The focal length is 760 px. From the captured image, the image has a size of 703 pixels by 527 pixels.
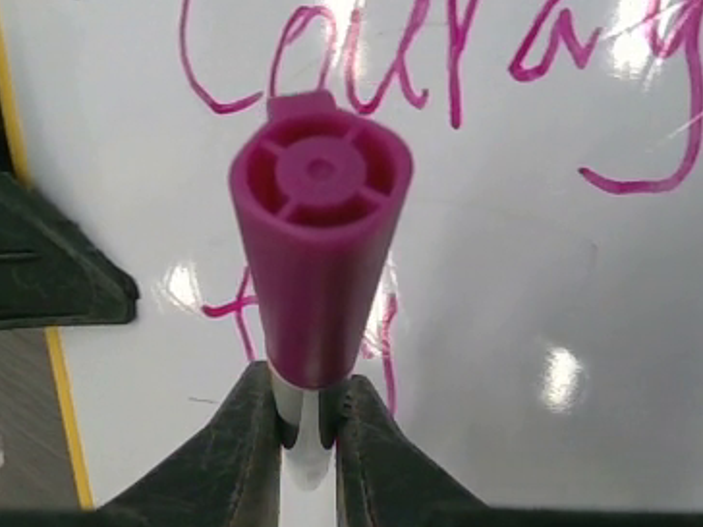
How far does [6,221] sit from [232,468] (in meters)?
0.187

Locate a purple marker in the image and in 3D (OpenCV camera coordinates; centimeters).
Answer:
(321,249), at (-0.2, -0.1, 6.0)

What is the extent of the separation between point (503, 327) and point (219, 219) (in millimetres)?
89

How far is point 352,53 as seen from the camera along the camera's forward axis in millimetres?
189

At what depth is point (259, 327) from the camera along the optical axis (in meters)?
0.222

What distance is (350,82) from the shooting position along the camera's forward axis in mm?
191

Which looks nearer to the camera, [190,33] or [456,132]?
[456,132]

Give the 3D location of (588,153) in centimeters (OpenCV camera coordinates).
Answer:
(5.1, -2.4, 16.6)

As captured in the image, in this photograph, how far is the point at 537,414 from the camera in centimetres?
18.3

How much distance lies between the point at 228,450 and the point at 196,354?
14.4 cm

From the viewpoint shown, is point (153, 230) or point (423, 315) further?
point (153, 230)

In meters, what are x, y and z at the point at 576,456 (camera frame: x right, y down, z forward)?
(0.054, 0.046, 0.181)

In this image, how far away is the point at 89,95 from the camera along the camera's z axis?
0.237 metres

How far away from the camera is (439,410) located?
0.197 meters

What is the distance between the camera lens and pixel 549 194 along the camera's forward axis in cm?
17.2

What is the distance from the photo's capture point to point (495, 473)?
0.193 metres

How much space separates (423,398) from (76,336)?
0.135 meters

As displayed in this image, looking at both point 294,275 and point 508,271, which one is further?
point 508,271
